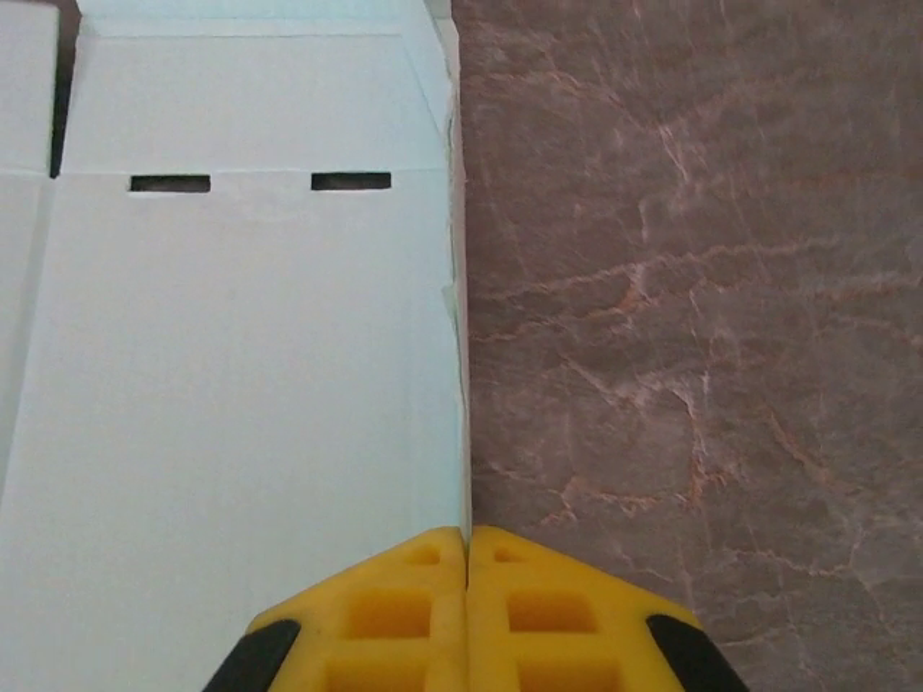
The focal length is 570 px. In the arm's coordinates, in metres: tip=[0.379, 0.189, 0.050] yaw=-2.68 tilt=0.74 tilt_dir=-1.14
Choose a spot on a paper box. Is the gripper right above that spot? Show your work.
Paper box: pixel (247, 375)
Going straight down, the gripper lands at: (464, 541)
Offset right in the image ≈ -0.050 m
Offset up in the image ≈ 0.036 m
Image right, in the arm's axes = (cos(yaw), sin(yaw)) = (cos(-2.68), sin(-2.68)) = (-0.895, -0.445)
Image up, in the arm's axes = (-sin(yaw), cos(yaw)) = (0.445, -0.895)
Move = offset right * image right + offset up * image up = -0.050 * (-0.895, -0.445) + 0.036 * (0.445, -0.895) = (0.061, -0.010) m
Target = tip + move = (0.379, 0.189) + (0.061, -0.010) = (0.440, 0.179) m
Length of the move = sqrt(0.061^2 + (-0.010)^2) = 0.062 m
Lined up (within 0.02 m)? 0.062 >= 0.02, so no
